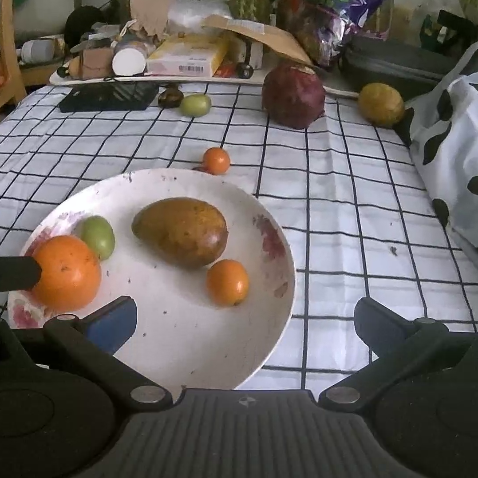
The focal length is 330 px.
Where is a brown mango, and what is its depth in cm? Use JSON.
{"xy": [180, 232], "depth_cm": 22.1}
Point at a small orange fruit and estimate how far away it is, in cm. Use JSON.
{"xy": [216, 160], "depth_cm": 31.2}
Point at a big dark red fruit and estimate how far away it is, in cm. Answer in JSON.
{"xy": [294, 95], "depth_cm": 34.7}
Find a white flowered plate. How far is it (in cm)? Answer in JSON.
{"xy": [184, 337], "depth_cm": 20.4}
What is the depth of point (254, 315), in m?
0.210
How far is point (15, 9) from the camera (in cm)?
67.2
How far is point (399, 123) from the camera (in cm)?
39.0
